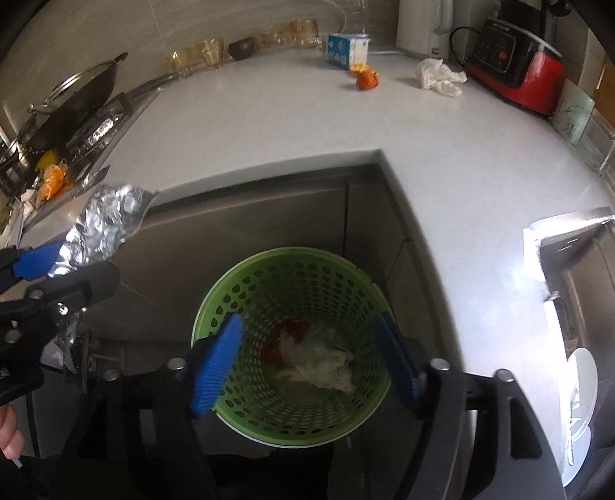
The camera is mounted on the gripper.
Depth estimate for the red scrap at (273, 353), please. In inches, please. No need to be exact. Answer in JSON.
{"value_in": 19}
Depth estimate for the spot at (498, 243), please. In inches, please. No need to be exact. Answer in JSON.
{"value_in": 6}
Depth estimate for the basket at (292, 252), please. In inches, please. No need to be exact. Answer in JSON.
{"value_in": 13}
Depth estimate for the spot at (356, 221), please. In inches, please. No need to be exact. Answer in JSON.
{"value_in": 12}
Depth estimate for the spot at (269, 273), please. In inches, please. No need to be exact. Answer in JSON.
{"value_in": 15}
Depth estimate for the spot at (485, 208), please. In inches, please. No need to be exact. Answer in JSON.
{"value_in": 6}
